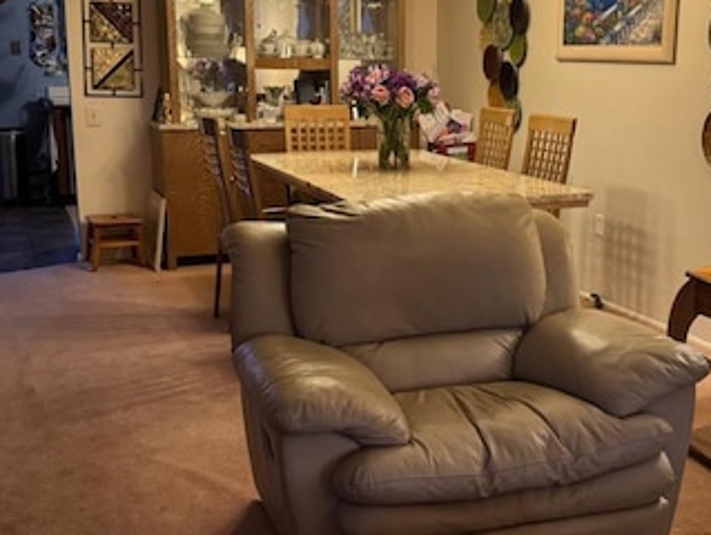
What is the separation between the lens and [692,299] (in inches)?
125

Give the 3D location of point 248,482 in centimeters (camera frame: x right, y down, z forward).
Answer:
(-34, 69, 315)

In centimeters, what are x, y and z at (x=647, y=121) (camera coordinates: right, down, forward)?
(143, -72, 457)

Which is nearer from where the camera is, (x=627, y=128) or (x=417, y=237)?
(x=417, y=237)

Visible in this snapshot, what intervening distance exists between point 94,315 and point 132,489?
2.16 m

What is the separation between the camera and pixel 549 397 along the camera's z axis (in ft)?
7.89

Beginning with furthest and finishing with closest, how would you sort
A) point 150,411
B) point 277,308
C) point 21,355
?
point 21,355 > point 150,411 > point 277,308

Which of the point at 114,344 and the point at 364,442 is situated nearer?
the point at 364,442

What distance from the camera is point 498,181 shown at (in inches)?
168

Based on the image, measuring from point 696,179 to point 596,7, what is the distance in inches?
46.8

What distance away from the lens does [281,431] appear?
2.16m

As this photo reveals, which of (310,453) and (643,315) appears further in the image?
(643,315)

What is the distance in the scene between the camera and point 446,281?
8.77 feet

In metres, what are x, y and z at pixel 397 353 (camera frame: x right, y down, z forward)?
(0.12, 0.23, 2.63)

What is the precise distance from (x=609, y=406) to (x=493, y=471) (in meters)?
0.37

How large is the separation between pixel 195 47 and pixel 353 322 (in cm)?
416

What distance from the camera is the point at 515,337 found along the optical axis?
276 cm

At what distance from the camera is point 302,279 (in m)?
2.61

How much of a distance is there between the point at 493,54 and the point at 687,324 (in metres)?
3.25

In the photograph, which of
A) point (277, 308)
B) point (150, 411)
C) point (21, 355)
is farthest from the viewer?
point (21, 355)

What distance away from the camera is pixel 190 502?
302 centimetres

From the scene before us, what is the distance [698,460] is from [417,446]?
1.50 meters

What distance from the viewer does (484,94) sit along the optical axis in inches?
245
